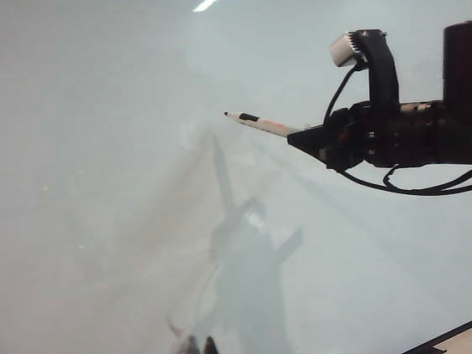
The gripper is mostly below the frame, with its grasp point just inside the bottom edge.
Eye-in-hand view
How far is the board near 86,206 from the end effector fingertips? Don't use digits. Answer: forty-three centimetres
